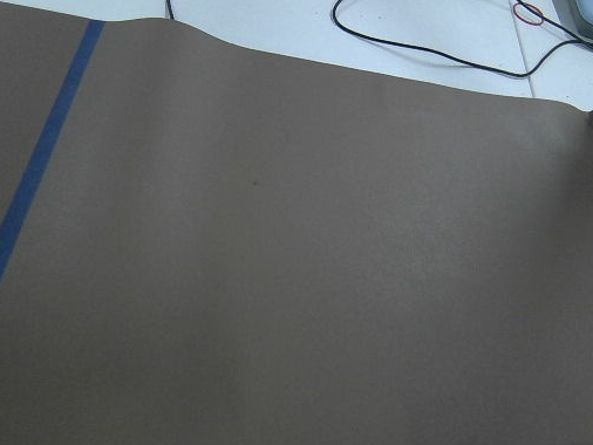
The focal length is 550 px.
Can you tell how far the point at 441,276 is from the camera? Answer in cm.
Its depth is about 30.9 cm.
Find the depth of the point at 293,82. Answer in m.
About 0.372 m from the camera.
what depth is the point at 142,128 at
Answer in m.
Approximately 0.327 m.
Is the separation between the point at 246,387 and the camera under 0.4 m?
Yes
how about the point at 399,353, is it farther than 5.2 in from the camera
Yes
